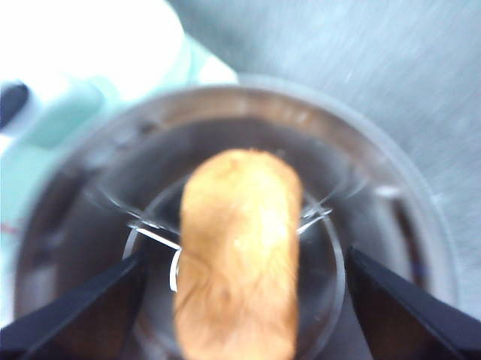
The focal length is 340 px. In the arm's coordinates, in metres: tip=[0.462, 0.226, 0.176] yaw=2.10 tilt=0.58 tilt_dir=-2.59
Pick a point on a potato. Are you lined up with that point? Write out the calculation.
Potato: at (236, 299)
Spot straight below the gripper: (249, 259)
Error right in the image ≈ -0.004 m
Error up in the image ≈ -0.014 m
Image right, in the arm's axes = (cos(yaw), sin(yaw)) = (cos(2.10), sin(2.10)) = (-0.505, 0.863)
Image up, in the arm's axes = (-sin(yaw), cos(yaw)) = (-0.863, -0.505)
Move = error right × image right + error up × image up = -0.004 × (-0.505, 0.863) + (-0.014) × (-0.863, -0.505) = (0.014, 0.004) m
Goal = tip + move = (0.462, 0.226) + (0.014, 0.004) = (0.476, 0.230) m
Distance to move = √(0.014² + 0.004²) = 0.015 m
Lined up (within 0.02 m)? 0.015 < 0.02, so yes
